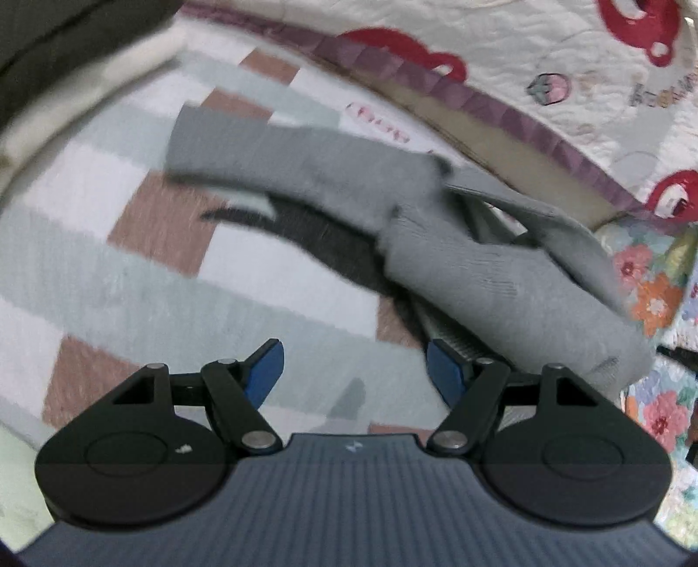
Which would the camera see as farther away: pixel [232, 310] or pixel [340, 333]? Format: JSON Answer: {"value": "pixel [340, 333]"}
Give me the range from the camera to pixel [227, 210]. Measure in centimeters. Roughly is fine. Format: JSON Answer: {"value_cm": 22}
Estimate, in the real 3D scene, the distance from pixel [330, 56] to pixel [198, 326]. Measure in centimeters. Roughly is fine. Format: JSON Answer: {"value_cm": 42}
please estimate depth for pixel [284, 24]
Measure in centimeters. Roughly is fine. Format: JSON Answer: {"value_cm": 36}
Camera distance of pixel [269, 132], in centimeters? Roughly is fine. Format: JSON Answer: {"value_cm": 27}
How far back is pixel [330, 56] relative to pixel [198, 326], as seen by the camera, in centimeters? Roughly is fine. Format: JSON Answer: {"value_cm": 22}
How far from pixel [232, 310] is pixel [269, 132], in centimeters? Roughly is fine. Format: JSON Answer: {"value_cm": 17}
